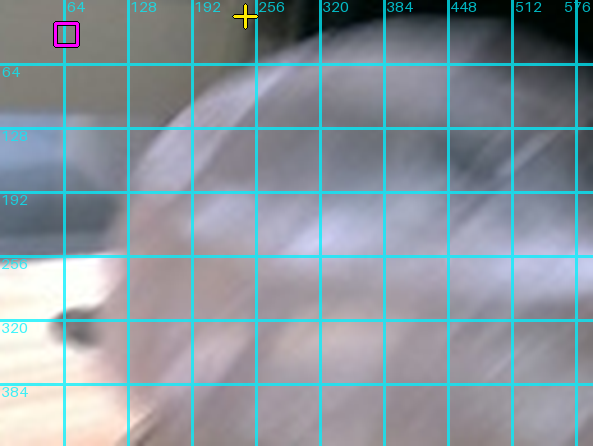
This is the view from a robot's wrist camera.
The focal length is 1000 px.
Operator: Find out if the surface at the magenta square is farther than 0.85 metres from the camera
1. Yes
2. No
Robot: 1. Yes
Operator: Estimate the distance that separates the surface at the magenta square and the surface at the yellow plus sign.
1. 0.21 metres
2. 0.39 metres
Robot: 2. 0.39 metres
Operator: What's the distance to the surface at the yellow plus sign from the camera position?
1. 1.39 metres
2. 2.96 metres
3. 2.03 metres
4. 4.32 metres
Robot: 3. 2.03 metres
